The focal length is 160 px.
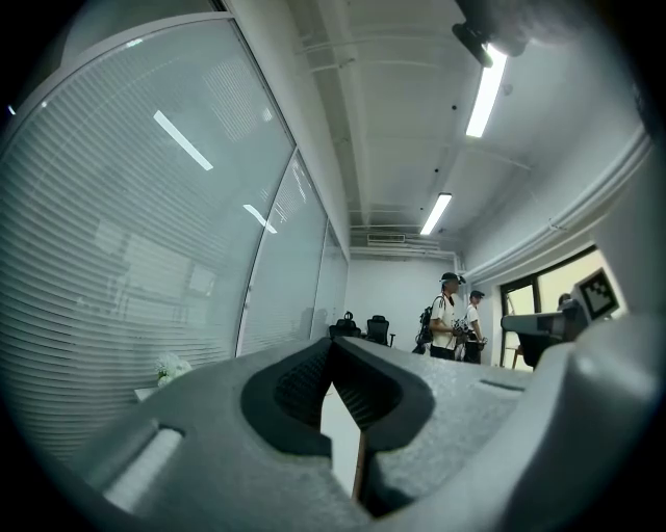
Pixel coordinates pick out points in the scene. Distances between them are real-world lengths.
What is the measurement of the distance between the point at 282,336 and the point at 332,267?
4.978 ft

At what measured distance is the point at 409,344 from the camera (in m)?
3.278

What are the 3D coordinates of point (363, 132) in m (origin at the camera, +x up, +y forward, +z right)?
(1.798, 1.785, 0.431)

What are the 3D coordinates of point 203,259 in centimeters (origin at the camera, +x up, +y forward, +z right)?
(1.3, 52.9, -51.6)

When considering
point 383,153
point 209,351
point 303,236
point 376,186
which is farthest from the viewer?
point 376,186

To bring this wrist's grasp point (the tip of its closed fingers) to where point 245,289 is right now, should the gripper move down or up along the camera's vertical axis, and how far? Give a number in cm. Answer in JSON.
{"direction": "down", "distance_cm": 8.9}

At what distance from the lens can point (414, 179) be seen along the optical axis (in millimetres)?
2413

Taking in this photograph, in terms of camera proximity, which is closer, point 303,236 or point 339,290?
point 303,236

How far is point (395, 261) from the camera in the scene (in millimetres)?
4112

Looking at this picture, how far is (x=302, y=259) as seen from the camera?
1431mm

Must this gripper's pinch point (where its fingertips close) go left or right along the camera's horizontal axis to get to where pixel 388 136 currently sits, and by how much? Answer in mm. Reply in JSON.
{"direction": "right", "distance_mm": 790}

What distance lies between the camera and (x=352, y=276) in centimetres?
415.1

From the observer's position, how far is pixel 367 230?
12.928 ft

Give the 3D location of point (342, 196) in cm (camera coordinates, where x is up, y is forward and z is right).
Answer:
(127.8, 292.0, 20.3)

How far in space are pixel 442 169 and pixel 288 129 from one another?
2.404m

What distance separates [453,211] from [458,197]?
1.335ft

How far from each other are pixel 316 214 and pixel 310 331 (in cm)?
133.5

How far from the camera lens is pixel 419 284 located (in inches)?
147.76

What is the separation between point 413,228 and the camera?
3645 mm

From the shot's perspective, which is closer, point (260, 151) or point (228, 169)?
point (228, 169)

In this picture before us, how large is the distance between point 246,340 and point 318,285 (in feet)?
3.869

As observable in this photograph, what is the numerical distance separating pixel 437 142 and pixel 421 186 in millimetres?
901

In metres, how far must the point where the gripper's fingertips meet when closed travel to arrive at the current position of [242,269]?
0.797

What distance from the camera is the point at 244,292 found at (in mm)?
762

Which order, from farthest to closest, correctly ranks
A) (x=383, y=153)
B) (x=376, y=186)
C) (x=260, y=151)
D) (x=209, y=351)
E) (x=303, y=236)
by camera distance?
(x=376, y=186), (x=383, y=153), (x=303, y=236), (x=260, y=151), (x=209, y=351)

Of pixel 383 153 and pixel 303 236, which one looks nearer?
pixel 303 236

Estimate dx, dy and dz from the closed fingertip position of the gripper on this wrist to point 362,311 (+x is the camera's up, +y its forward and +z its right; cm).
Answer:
(-115.3, 365.1, 73.9)
